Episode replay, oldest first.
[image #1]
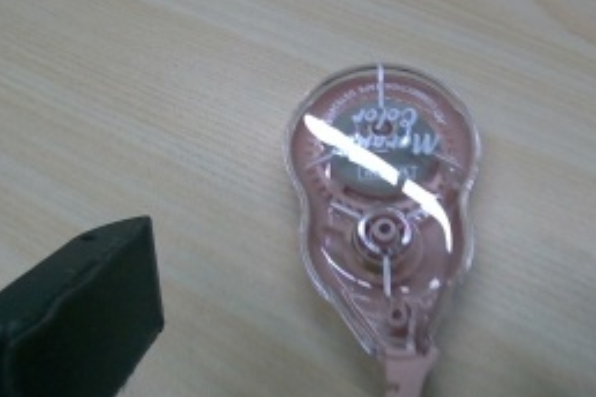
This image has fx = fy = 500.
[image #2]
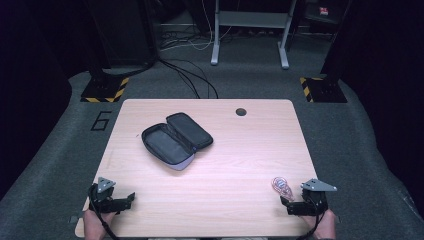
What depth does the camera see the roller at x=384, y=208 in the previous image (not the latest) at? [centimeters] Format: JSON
{"value_cm": 12.3}

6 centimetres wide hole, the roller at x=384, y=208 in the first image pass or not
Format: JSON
{"value": true}

